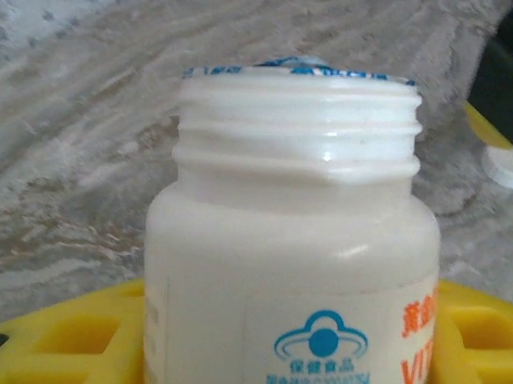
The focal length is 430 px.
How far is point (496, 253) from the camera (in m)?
0.281
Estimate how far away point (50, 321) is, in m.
0.067
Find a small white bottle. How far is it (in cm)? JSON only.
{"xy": [289, 231], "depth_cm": 5.3}
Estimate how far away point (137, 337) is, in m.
0.064
